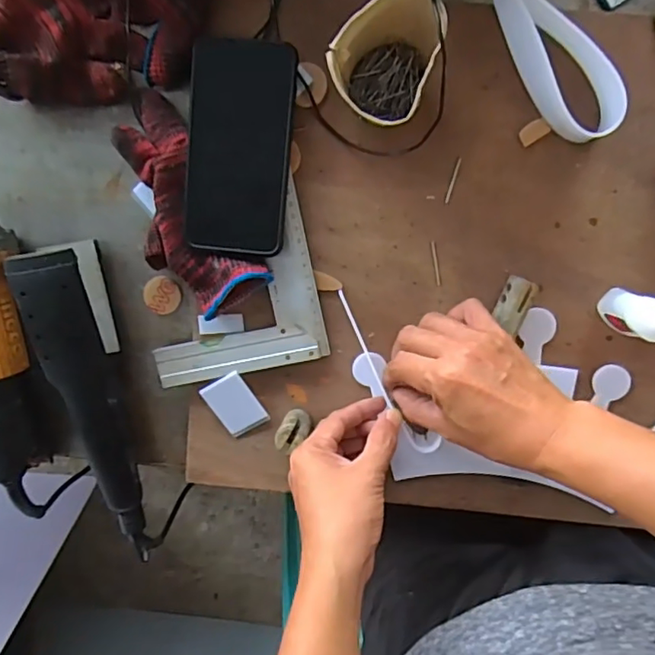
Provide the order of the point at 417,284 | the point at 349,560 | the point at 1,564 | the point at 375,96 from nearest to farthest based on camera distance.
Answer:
the point at 349,560, the point at 375,96, the point at 417,284, the point at 1,564

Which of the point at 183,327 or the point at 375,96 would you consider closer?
the point at 375,96

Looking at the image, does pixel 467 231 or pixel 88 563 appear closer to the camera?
pixel 467 231

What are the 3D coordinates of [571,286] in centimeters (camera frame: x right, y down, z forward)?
(20.3, -3.4, 47.2)

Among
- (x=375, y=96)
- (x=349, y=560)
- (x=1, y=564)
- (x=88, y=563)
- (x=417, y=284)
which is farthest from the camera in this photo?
(x=88, y=563)

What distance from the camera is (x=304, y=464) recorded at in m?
0.434

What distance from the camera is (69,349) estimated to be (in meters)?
0.463

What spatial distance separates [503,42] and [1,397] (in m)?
0.499

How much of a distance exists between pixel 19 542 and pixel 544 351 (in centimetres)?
113.0

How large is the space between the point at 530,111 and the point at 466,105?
5.1 cm

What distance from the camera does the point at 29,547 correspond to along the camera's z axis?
1.137 meters

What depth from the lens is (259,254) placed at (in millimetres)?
456

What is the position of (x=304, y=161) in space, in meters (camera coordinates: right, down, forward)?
(-0.019, -0.137, 0.468)

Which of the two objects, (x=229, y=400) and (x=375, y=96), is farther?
(x=229, y=400)

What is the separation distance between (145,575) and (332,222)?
50.95 inches

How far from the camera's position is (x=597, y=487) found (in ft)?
1.168

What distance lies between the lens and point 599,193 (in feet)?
1.509

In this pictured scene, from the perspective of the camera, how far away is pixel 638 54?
43.4 centimetres

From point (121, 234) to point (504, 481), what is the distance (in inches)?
15.99

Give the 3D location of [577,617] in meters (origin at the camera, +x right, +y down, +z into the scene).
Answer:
(0.181, 0.210, 0.410)

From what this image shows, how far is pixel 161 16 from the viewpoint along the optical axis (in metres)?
0.439

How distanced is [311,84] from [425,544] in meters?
0.423

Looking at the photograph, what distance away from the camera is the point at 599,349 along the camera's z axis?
18.81 inches
